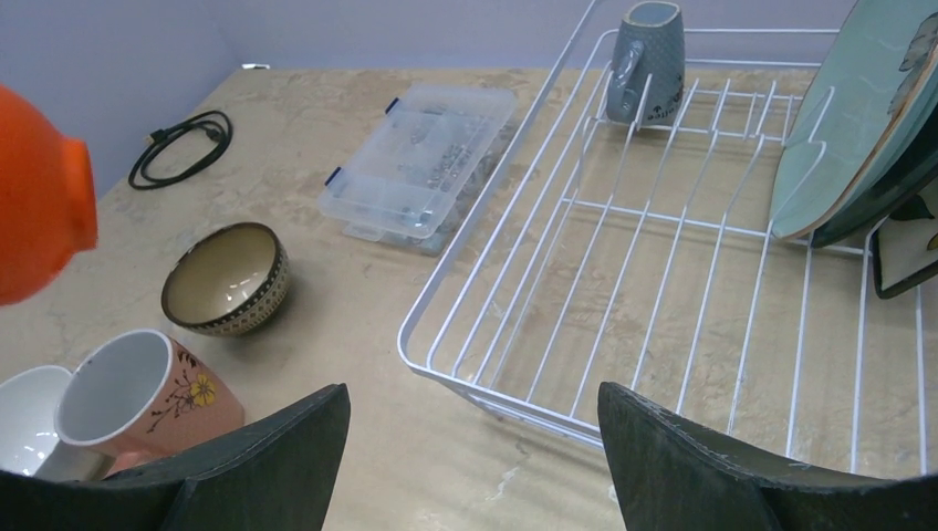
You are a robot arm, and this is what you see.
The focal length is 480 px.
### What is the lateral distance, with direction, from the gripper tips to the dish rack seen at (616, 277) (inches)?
4.7 inches to the right

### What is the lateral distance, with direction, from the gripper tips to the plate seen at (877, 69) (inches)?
10.0 inches to the right

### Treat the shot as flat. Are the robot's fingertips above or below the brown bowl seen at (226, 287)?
below

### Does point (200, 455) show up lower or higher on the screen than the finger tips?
lower

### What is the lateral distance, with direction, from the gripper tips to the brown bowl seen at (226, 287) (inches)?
9.4 inches to the left

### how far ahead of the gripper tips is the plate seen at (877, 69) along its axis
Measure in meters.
0.216 meters

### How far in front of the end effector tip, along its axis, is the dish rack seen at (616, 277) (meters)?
0.201 meters

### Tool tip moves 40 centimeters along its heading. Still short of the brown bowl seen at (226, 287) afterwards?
no

